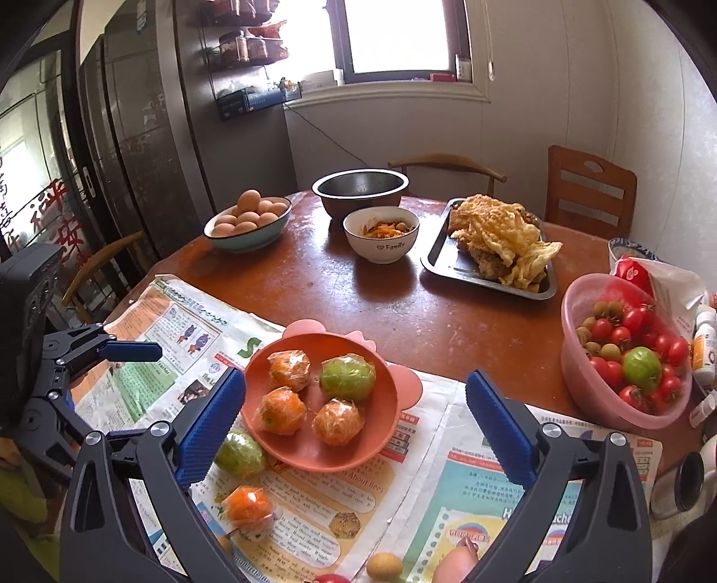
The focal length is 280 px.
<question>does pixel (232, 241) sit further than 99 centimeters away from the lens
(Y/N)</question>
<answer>N</answer>
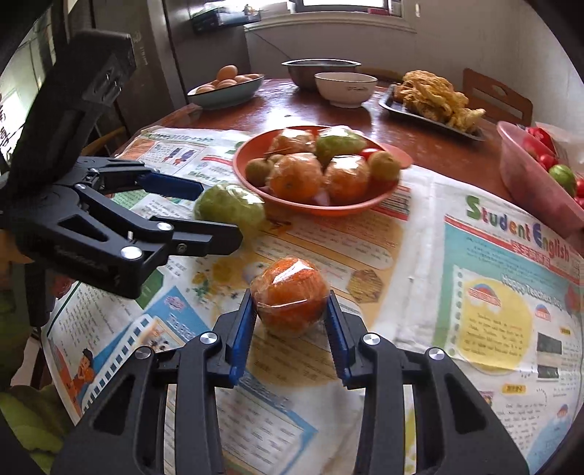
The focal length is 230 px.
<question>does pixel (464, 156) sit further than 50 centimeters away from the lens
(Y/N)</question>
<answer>N</answer>
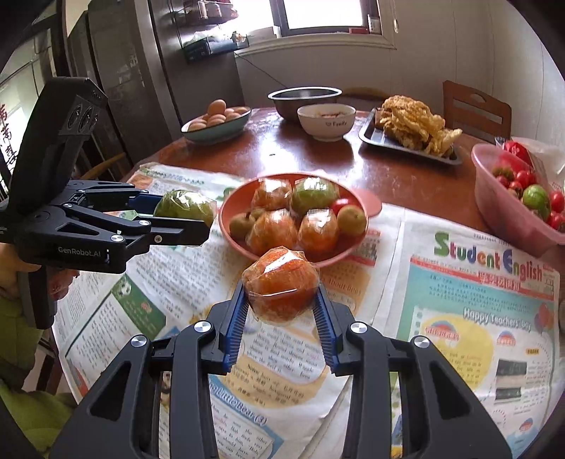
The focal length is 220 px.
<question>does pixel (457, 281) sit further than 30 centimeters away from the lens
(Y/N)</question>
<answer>N</answer>
